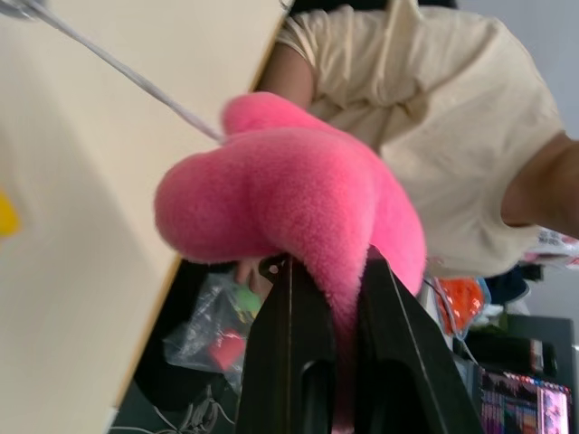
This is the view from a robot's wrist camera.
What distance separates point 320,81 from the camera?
52.6 centimetres, roughly.
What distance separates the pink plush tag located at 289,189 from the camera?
7.1 centimetres, roughly.
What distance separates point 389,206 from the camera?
9.3 centimetres, roughly.
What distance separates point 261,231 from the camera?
7.8 centimetres, roughly.
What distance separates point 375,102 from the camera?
53.4 centimetres, roughly.
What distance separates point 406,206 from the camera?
10.5 centimetres, roughly.
